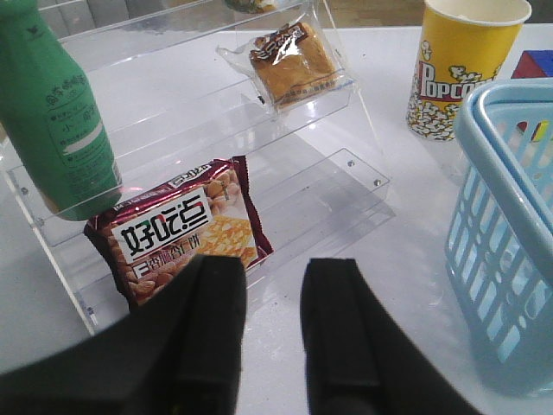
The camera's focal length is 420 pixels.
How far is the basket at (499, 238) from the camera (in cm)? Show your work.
True span ≈ 26.1 cm
Edge pixels: (498, 81), (498, 388)
Span in the image = 388 - 81 = 307 px
Depth = focal length × true span / span in the image = 420 × 26.1 / 307 = 35.7 cm
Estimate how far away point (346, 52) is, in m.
0.795
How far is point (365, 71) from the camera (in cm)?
74.3
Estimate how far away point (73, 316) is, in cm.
41.4
